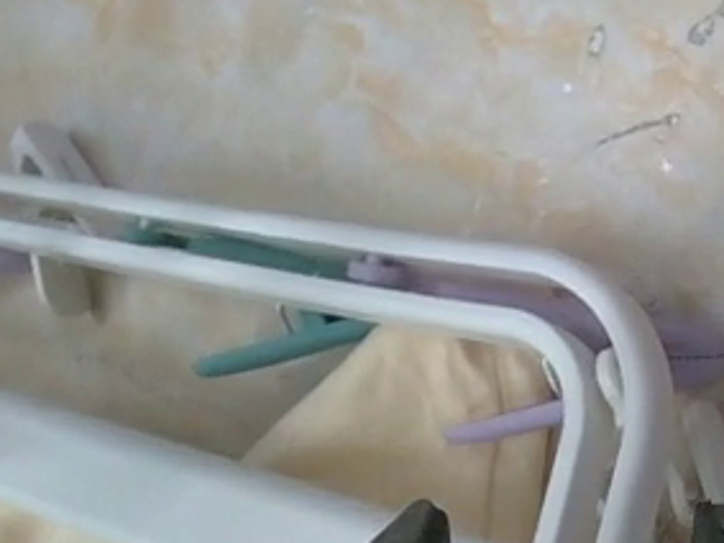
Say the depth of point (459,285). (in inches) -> 8.7 inches.
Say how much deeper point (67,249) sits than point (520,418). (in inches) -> 2.8 inches.
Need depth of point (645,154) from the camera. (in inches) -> 8.8 inches.
